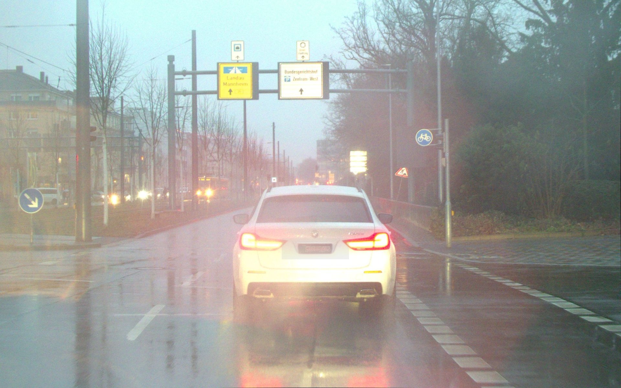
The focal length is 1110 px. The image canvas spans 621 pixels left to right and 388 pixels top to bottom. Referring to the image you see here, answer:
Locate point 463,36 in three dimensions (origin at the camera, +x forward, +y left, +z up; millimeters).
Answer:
(47866, -6675, 6578)

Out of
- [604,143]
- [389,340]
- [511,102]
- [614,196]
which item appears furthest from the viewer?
[604,143]

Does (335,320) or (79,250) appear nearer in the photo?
(335,320)

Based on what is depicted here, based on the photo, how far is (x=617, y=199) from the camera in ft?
111

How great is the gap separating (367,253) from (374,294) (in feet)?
1.42

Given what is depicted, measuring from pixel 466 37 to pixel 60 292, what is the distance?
26.6 metres

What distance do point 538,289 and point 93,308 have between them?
48.9ft

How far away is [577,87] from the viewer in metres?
38.5

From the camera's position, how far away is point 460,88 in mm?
40841

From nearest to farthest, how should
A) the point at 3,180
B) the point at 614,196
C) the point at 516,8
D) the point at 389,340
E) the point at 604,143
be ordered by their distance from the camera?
the point at 389,340 < the point at 3,180 < the point at 614,196 < the point at 604,143 < the point at 516,8

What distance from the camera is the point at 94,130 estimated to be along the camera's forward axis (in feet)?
86.7

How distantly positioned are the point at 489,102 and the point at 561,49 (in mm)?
7119

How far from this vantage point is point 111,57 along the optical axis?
36.0 metres

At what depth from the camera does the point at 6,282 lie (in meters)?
26.0

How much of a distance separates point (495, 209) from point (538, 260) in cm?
212

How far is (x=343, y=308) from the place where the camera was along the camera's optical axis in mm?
11339

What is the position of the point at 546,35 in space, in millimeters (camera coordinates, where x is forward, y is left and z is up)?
(45646, -9795, 6331)

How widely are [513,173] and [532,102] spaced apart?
694 cm

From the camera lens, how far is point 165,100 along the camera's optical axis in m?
46.2

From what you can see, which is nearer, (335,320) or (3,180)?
(335,320)

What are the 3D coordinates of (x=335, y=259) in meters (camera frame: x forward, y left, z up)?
(11.40, -0.28, -0.71)

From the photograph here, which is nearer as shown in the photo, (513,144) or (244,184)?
(244,184)

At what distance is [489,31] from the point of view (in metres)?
41.9
